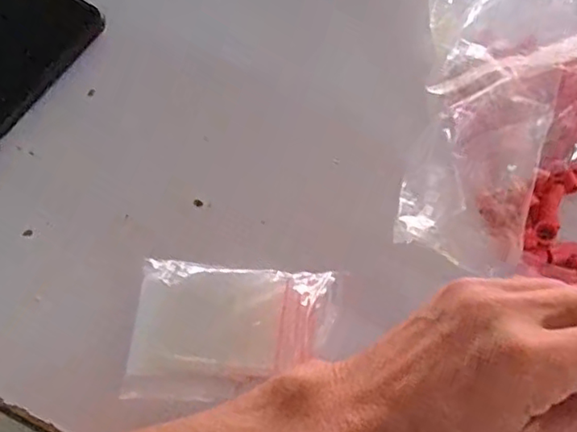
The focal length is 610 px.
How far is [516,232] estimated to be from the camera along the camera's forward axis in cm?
34.1

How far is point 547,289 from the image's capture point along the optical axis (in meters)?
0.246

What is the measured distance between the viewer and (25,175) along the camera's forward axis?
0.367 meters

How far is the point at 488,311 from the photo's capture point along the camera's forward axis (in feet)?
0.764

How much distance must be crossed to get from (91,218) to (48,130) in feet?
0.210

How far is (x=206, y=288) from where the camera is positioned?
0.324 m

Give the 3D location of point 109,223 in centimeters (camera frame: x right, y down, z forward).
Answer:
(-10.8, 0.5, 36.6)

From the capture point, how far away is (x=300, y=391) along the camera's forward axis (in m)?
0.269

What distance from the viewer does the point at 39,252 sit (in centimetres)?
35.4

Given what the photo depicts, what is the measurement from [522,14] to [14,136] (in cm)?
32.1

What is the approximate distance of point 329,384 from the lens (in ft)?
0.883

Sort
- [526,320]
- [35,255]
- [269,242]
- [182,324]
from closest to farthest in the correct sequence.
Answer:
[526,320] < [182,324] < [35,255] < [269,242]

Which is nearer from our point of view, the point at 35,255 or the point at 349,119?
the point at 35,255

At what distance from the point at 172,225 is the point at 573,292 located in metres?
0.231

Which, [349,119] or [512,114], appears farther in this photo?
[349,119]

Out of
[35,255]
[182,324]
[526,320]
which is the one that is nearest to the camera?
[526,320]

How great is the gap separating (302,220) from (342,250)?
0.121ft

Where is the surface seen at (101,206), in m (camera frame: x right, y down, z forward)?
(-0.114, -0.006, 0.371)

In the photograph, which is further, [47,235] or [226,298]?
[47,235]

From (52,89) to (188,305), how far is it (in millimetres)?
170

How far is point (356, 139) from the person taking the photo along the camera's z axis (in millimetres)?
460

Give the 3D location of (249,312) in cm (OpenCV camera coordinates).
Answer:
(-2.1, 5.1, 32.3)

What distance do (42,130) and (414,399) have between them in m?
0.275
